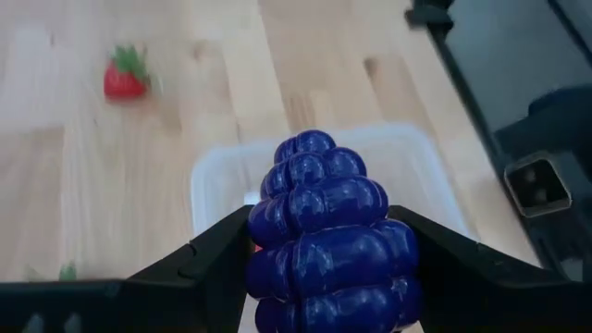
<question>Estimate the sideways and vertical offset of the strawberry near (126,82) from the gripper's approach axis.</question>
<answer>Left by 0.153 m and up by 0.039 m.</answer>
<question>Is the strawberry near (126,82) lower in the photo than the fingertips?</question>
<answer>No.</answer>
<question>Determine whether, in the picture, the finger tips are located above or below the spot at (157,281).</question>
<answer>Above.</answer>
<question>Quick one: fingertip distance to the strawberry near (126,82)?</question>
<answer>Approximately 0.223 m.</answer>
